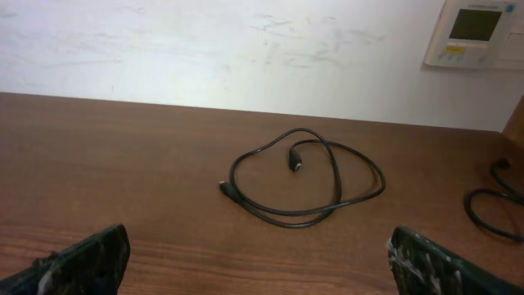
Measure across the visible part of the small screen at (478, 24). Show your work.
Actual span ≈ 8.0 cm
Opposite edges: (455, 23), (495, 26)
Span in pixels = sqrt((495 - 455)^2 + (26 - 23)^2) = 40 px
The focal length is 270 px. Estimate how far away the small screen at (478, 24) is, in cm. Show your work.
Distance = focal length * actual span / span in pixels = 270 * 8.0 / 40 = 54.0 cm
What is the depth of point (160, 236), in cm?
30.1
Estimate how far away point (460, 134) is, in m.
0.604
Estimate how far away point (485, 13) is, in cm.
50.7
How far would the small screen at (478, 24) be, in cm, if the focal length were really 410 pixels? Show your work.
Distance = focal length * actual span / span in pixels = 410 * 8.0 / 40 = 82.0 cm
